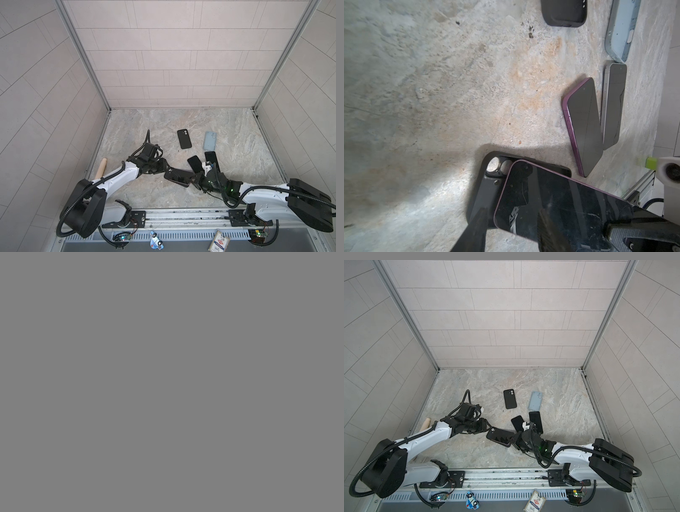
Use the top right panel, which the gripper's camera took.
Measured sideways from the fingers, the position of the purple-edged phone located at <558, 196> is 2.0 inches right.
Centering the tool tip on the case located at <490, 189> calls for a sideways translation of 0.8 inches left.
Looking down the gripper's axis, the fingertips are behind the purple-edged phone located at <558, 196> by 1.7 inches.
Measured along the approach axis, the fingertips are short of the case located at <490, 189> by 1.7 inches.
